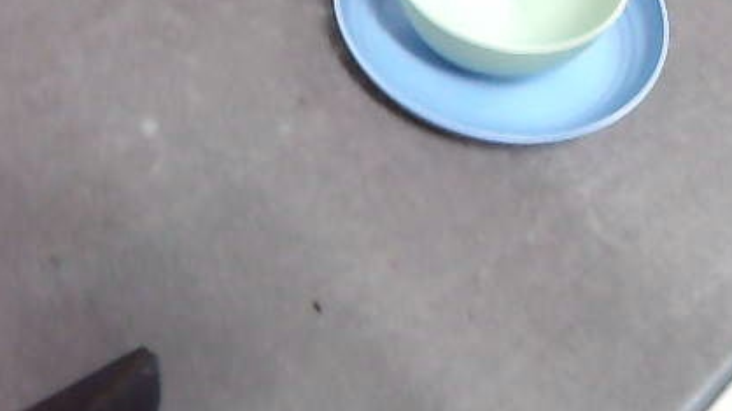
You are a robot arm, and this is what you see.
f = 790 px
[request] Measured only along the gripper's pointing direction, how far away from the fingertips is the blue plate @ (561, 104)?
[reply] 338 mm forward.
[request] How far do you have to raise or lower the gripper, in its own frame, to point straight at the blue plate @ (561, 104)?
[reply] 50 mm down.
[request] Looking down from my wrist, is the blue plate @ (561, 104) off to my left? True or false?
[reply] False.
